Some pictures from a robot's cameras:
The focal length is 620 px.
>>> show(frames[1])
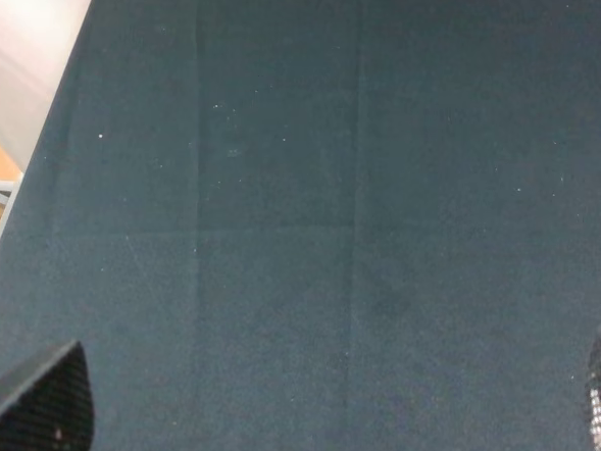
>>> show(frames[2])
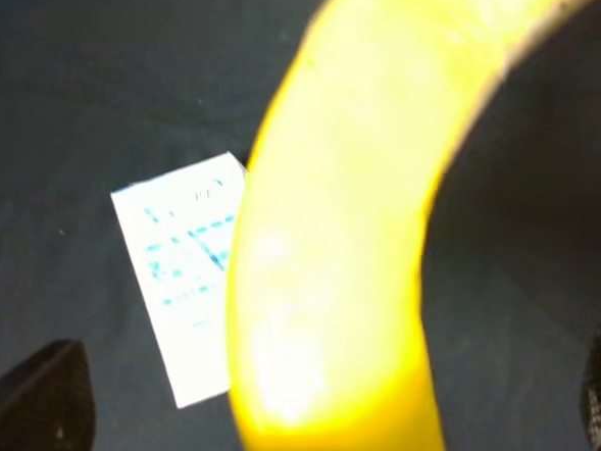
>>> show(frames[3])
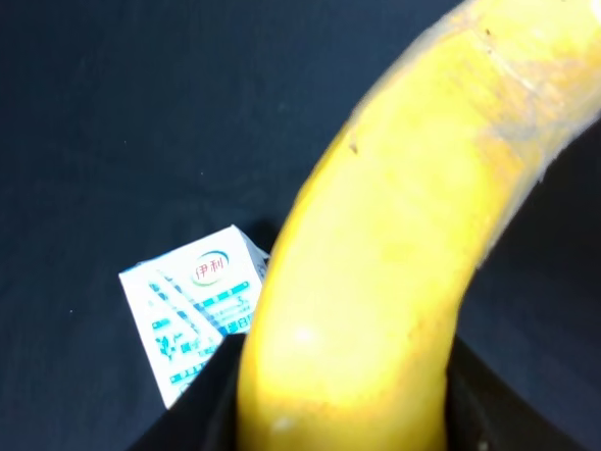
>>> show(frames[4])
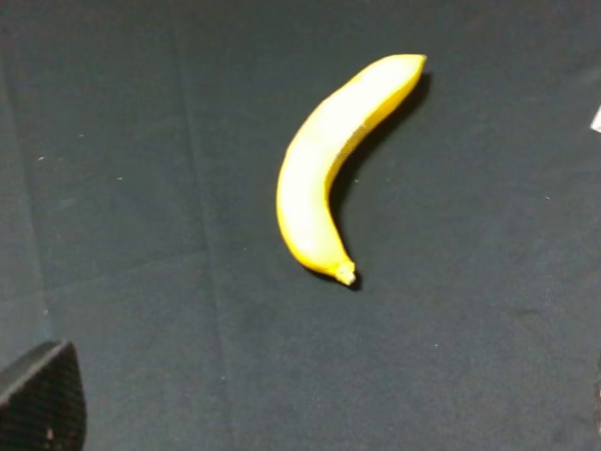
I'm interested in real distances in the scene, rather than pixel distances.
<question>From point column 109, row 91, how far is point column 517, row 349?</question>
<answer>0.332 m</answer>
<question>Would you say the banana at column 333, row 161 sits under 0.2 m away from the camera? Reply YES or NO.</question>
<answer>NO</answer>
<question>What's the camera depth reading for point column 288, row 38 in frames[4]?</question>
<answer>0.482 m</answer>
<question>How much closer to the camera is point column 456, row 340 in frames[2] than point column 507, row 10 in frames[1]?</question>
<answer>0.157 m</answer>
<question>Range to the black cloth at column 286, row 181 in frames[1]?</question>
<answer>0.414 m</answer>
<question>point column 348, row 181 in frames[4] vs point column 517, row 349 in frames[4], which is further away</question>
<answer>point column 348, row 181 in frames[4]</answer>
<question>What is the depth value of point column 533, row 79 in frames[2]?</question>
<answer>0.339 m</answer>
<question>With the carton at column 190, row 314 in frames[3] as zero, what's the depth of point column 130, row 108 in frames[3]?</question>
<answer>0.070 m</answer>
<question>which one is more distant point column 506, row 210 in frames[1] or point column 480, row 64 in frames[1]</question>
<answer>point column 480, row 64 in frames[1]</answer>
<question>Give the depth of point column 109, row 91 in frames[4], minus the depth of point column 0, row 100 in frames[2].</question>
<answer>0.112 m</answer>
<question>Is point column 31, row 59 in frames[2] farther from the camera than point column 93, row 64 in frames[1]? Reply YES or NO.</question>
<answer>NO</answer>
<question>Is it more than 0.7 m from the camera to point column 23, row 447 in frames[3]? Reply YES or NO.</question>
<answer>NO</answer>
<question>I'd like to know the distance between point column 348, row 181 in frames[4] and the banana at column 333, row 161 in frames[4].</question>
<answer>0.027 m</answer>
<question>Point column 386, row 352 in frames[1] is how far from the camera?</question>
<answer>0.352 m</answer>
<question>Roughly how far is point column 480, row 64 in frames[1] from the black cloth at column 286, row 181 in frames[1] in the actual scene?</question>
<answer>0.169 m</answer>
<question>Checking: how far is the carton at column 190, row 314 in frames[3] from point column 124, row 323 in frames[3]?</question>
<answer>0.062 m</answer>
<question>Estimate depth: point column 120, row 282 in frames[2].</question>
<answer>0.332 m</answer>
